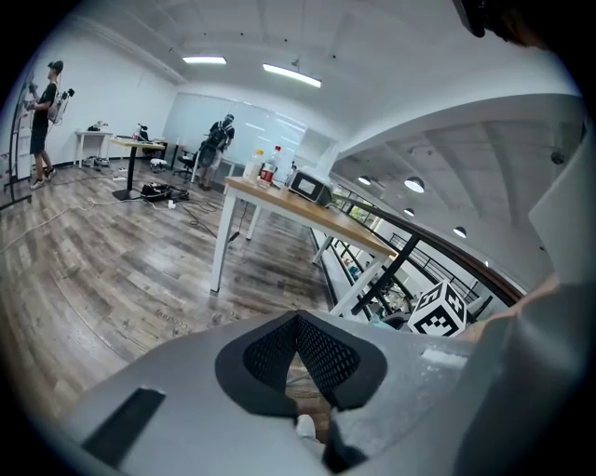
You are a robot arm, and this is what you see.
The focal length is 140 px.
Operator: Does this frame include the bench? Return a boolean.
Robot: True
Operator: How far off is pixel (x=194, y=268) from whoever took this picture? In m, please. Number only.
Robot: 0.96
